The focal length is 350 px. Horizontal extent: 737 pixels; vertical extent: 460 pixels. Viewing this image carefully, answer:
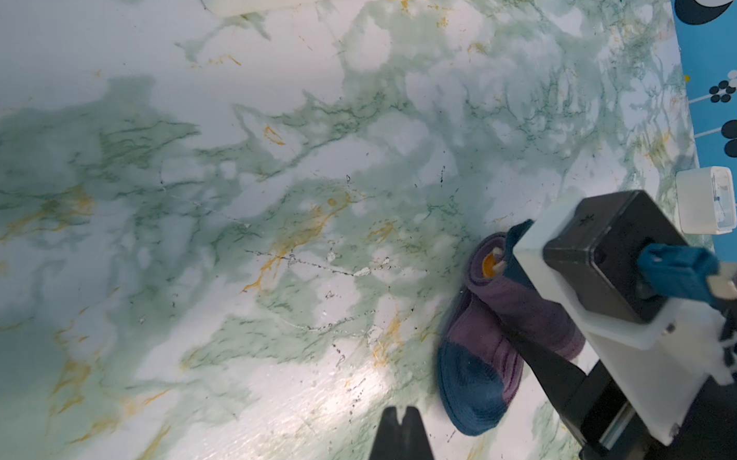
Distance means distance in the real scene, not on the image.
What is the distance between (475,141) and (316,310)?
16.8 centimetres

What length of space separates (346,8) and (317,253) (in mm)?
142

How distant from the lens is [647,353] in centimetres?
12.5

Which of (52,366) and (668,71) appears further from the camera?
(668,71)

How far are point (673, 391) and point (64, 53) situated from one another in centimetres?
27.2

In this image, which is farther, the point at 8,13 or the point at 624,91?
the point at 624,91

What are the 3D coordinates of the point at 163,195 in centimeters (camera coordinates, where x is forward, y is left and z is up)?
(16.4, 9.1, 1.5)

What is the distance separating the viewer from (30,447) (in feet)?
0.46

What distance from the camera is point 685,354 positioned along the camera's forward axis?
12.0cm

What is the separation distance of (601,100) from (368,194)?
322 millimetres

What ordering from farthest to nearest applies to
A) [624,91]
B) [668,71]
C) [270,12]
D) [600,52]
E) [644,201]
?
[668,71] > [624,91] > [600,52] > [270,12] > [644,201]

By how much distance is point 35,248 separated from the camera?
0.14 meters

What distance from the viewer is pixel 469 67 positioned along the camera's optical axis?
0.27m

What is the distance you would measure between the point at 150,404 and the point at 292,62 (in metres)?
0.17

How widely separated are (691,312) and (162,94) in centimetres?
22.3

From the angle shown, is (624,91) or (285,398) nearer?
(285,398)

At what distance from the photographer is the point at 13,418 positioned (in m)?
0.14

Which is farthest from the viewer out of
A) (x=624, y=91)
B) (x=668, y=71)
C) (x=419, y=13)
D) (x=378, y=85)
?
(x=668, y=71)

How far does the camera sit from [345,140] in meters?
0.21

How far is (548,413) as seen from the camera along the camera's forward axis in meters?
0.29

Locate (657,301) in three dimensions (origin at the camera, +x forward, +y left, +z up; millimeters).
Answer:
(103, -92, -21)

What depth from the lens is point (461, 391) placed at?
22.5 cm

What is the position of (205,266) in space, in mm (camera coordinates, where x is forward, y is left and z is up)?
(171, 75, -15)
